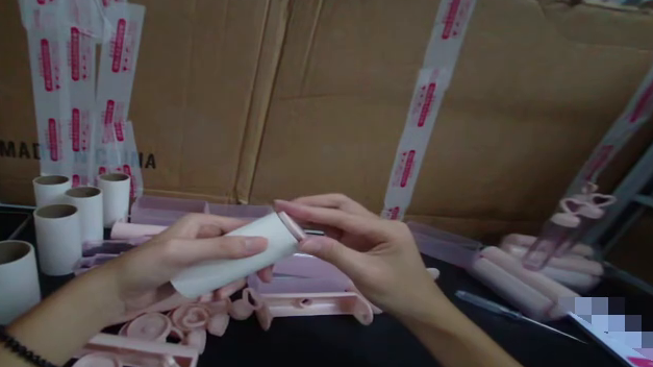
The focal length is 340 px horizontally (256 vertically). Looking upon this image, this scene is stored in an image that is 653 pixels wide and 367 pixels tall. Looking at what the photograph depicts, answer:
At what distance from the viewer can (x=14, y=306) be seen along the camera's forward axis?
0.800ft

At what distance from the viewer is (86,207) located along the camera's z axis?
367 mm

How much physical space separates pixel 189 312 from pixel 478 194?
548 mm

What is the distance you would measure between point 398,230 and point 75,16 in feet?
1.573

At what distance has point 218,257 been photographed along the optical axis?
0.220 meters

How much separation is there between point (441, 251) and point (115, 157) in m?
0.544

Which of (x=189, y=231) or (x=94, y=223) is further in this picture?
(x=94, y=223)

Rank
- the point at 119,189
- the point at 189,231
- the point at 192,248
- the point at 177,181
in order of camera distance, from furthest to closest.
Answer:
the point at 177,181 → the point at 119,189 → the point at 189,231 → the point at 192,248

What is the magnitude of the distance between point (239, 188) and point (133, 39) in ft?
1.045

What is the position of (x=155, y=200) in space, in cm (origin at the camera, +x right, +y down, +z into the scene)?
(-27.5, 3.8, 50.5)

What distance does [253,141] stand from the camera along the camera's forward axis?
1.661 feet

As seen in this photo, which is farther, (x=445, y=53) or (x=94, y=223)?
(x=445, y=53)

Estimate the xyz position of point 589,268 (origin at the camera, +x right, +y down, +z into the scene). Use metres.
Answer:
(0.356, 0.156, 0.581)

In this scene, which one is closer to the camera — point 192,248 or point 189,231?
point 192,248

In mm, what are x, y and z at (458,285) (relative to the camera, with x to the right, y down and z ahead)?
(181, 192, 552)

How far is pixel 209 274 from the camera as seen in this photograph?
0.774ft

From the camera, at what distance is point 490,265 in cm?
55.8

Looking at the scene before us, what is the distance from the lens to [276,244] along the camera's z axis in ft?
0.782

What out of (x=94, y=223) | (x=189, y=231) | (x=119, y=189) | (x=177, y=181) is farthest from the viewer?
(x=177, y=181)

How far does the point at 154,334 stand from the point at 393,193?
453 millimetres

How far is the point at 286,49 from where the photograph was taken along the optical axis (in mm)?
450

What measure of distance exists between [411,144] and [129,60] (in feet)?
1.472

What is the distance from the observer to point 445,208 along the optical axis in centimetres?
67.5
